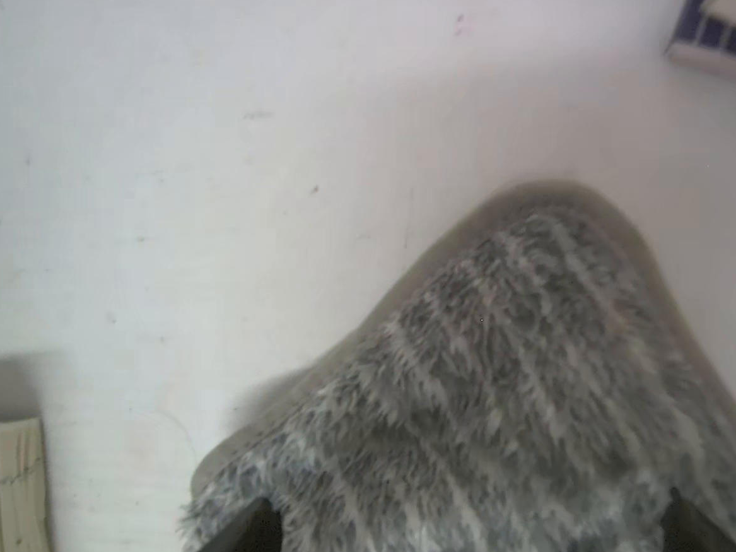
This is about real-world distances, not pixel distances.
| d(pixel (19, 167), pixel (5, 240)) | 2 centimetres. |
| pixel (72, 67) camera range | 15 centimetres. |
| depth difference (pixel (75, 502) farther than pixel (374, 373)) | 5 centimetres. |
